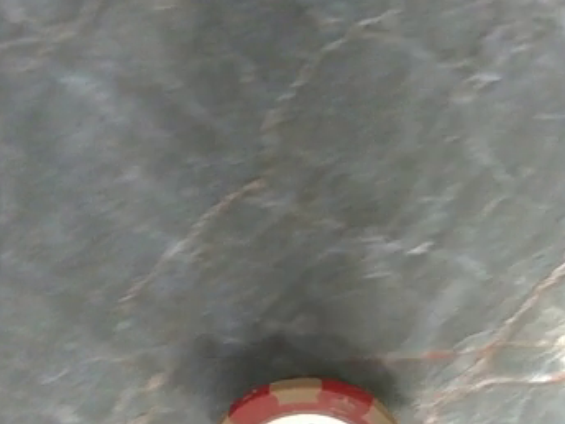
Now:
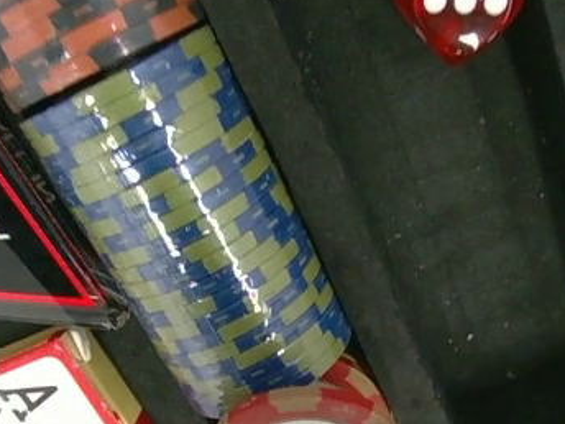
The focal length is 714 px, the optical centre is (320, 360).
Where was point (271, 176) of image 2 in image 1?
out of view
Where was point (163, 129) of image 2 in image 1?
out of view
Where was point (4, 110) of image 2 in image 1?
out of view
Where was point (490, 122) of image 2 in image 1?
out of view
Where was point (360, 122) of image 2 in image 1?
out of view
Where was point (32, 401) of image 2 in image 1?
out of view
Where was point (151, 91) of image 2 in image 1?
out of view
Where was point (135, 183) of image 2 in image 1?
out of view
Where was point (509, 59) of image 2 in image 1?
out of view
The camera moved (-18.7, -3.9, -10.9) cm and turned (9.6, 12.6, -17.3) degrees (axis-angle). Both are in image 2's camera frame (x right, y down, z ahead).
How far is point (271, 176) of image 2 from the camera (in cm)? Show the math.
Same point in image 1: out of view, so can't triangulate
Estimated depth ≈ 13.3 cm
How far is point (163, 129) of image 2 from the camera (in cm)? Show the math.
Same point in image 1: out of view, so can't triangulate
Estimated depth ≈ 11.7 cm
